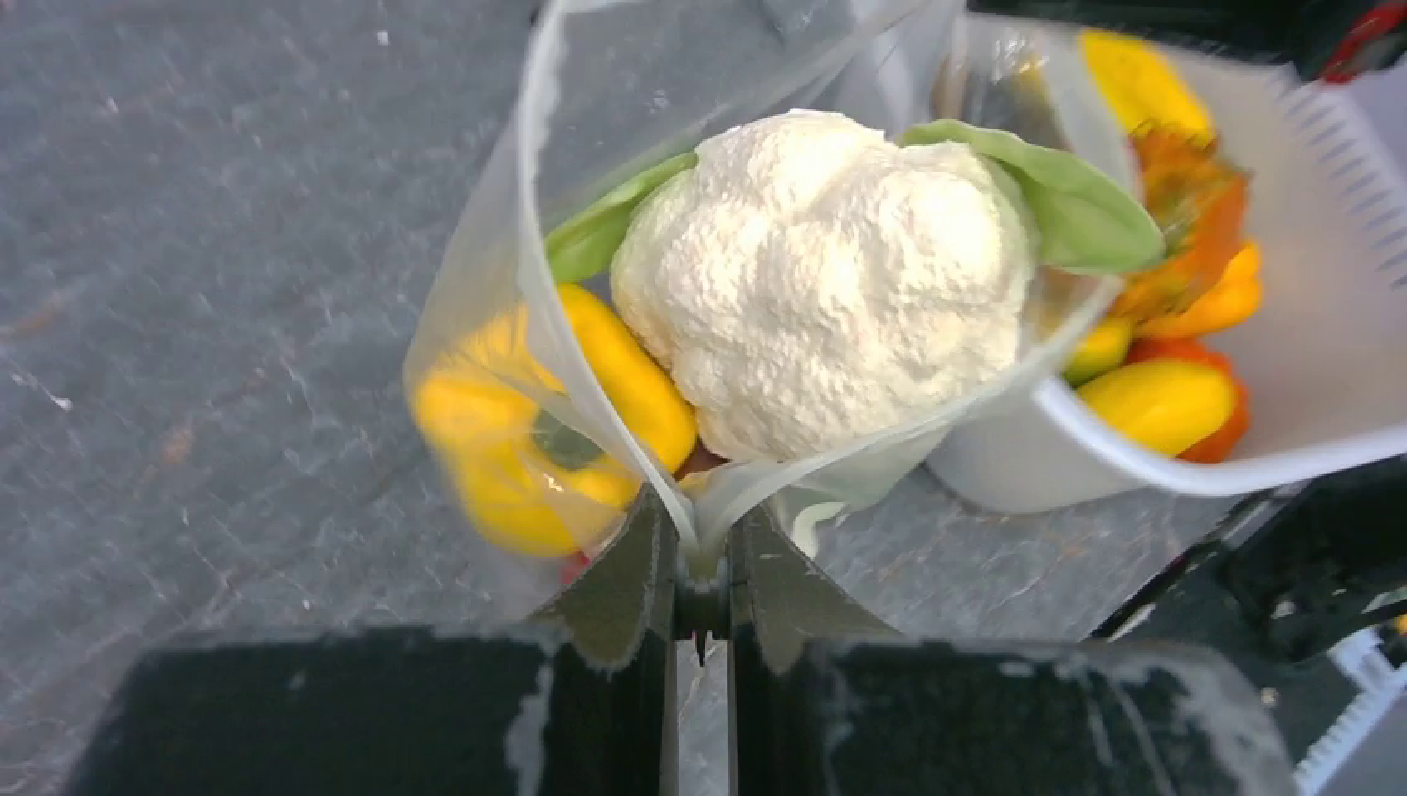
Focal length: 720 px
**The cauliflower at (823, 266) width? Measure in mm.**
98mm

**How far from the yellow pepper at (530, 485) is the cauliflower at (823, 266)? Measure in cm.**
9.6cm

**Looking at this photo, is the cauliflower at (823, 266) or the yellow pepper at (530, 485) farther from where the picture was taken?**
The yellow pepper

